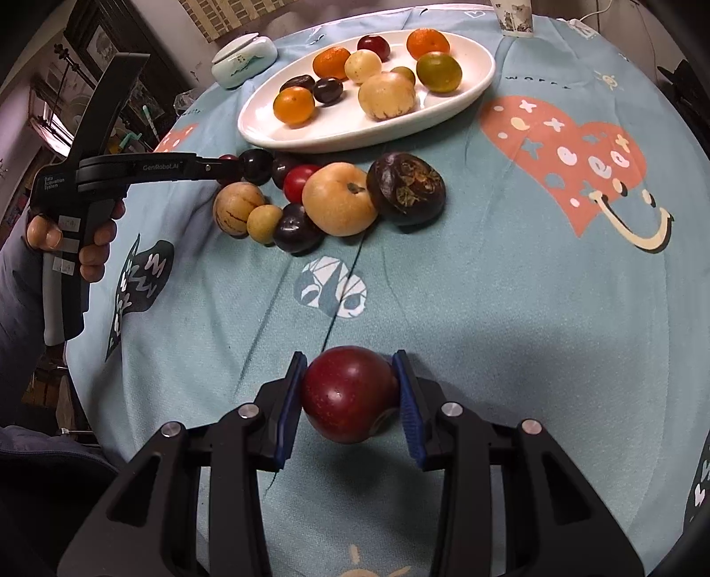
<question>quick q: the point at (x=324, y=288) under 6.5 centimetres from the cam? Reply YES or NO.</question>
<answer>NO</answer>
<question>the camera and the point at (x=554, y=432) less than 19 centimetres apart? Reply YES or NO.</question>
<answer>YES</answer>
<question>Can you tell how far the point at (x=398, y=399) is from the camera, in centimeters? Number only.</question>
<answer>10.1</answer>
